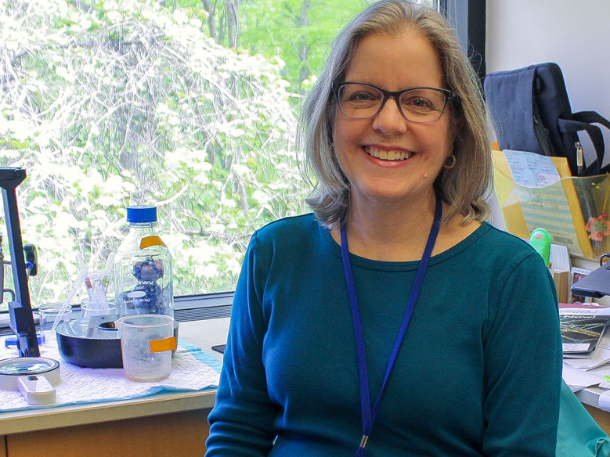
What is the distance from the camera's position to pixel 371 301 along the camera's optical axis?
148cm

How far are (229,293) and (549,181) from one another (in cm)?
80

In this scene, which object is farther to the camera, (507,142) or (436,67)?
(507,142)

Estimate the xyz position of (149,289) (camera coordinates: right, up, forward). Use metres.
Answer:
(-0.28, -0.11, 2.03)

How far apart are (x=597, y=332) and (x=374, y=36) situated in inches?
33.0

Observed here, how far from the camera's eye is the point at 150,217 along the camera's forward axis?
2041 millimetres

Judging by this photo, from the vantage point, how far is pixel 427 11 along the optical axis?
1.52 meters

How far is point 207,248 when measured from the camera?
8.65 ft

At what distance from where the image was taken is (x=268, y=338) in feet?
5.03

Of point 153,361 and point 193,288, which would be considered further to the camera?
point 193,288

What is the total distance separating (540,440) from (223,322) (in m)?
1.09

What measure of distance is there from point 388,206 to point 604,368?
2.04 ft

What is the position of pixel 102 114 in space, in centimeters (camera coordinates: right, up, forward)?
(-46, 26, 254)

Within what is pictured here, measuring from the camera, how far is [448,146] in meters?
1.53

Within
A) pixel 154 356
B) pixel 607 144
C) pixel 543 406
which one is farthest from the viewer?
pixel 607 144

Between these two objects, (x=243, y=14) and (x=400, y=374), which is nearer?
(x=400, y=374)

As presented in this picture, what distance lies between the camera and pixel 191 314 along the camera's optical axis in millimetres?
2537

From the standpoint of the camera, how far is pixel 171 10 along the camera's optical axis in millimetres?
2586

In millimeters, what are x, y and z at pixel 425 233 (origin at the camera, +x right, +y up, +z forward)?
(169, -7, 1531)

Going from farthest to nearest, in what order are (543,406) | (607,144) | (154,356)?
(607,144)
(154,356)
(543,406)

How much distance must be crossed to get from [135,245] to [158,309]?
0.41 feet

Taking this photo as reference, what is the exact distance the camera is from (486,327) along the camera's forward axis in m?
1.43

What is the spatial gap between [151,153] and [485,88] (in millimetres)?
787
